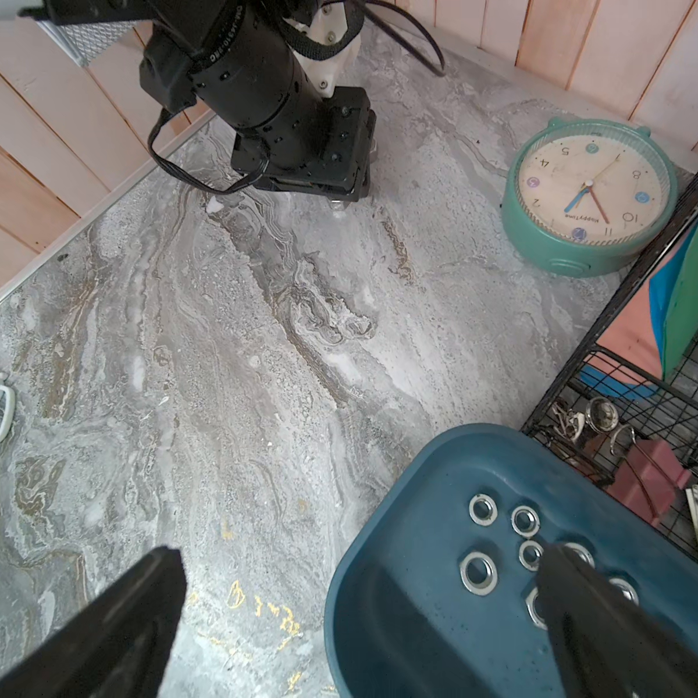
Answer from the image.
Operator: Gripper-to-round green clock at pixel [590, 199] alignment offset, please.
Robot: Jog 18.0 cm right and 4.4 cm up.
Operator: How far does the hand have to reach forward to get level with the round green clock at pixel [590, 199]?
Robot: The round green clock at pixel [590, 199]: 27.2 cm.
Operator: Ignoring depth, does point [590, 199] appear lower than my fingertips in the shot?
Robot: No.
